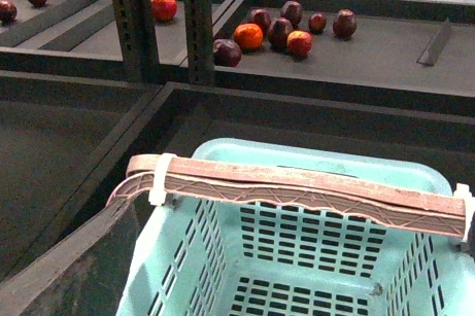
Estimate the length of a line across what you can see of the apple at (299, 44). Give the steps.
Actual size ≈ 8.1 cm
Endpoints: (299, 31), (299, 58)
Size in the image = 58 - 31 = 27 px
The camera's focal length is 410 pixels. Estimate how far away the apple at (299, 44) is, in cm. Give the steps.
Distance = focal length × actual size / size in the image = 410 × 8.1 / 27 = 123.0 cm
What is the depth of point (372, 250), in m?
0.509
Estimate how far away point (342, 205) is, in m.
0.260
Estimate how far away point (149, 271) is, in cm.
34.1
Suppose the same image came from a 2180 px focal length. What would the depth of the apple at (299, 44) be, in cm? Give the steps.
Distance = focal length × actual size / size in the image = 2180 × 8.1 / 27 = 654.0 cm
